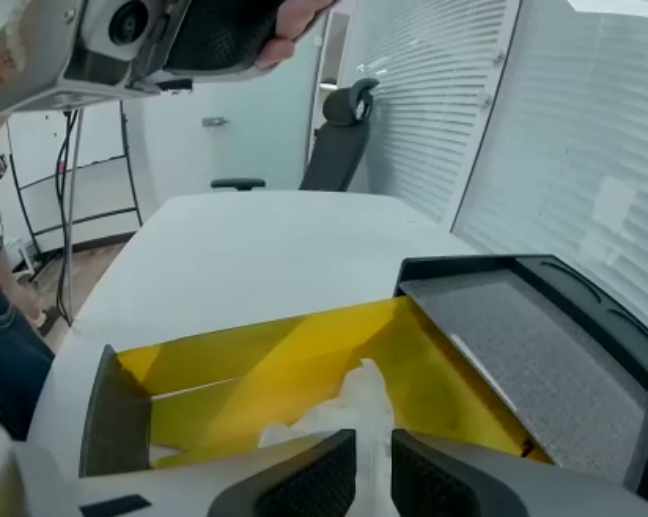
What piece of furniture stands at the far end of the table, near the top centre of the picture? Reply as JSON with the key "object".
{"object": "black office chair with a headrest"}

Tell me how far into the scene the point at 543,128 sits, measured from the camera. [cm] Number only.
27.2

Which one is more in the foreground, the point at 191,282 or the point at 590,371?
point at 590,371

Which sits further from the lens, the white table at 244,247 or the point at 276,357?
white table

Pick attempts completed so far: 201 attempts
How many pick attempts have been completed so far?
201 attempts

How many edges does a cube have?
12 edges

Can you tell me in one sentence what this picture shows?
A gripper's two black fingers reach toward a crumpled white item in an open box with a yellow interior on a white table, with another device held above and an office chair and blinds in the background.

